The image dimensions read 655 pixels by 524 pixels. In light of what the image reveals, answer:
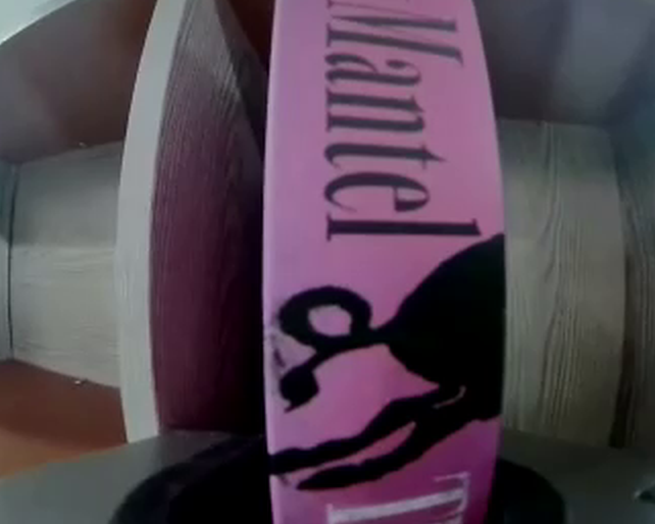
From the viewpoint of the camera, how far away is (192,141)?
0.09 metres

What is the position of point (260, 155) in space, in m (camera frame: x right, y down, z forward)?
(-0.032, -0.050, 0.140)

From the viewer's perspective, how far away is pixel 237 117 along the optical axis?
4.56 inches

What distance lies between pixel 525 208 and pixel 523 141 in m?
0.05

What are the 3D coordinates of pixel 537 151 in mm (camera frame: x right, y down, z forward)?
(145, -76, 178)

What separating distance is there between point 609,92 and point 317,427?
0.751 ft

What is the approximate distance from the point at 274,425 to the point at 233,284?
0.239 ft

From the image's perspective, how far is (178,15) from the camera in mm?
72

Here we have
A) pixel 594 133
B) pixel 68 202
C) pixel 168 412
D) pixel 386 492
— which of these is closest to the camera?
pixel 386 492

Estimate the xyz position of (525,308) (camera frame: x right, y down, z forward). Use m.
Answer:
(0.130, 0.032, 0.179)

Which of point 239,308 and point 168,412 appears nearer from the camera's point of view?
point 168,412

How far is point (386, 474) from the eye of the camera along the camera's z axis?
53 mm

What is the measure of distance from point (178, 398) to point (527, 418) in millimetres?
215

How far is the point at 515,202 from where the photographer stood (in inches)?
7.12

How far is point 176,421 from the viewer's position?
77mm

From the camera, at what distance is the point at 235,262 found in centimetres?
11.8

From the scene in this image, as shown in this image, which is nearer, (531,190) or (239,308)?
(239,308)

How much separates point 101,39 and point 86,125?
0.10 meters

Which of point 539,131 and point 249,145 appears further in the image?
point 539,131

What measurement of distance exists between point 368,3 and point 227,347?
11.4 centimetres

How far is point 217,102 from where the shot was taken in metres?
0.10

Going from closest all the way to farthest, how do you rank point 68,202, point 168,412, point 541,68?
point 168,412 → point 541,68 → point 68,202

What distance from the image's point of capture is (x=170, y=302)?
0.08 m
